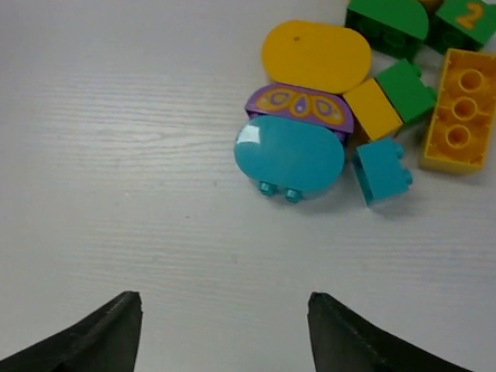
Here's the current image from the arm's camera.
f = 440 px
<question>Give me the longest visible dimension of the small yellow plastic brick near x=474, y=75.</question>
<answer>approximately 6.6 centimeters</answer>
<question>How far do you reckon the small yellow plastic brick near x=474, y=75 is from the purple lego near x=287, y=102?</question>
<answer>approximately 10.3 centimeters</answer>
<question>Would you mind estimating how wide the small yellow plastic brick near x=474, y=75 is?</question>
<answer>approximately 3.1 centimeters</answer>
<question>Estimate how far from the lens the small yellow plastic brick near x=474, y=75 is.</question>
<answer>approximately 24.0 centimeters</answer>
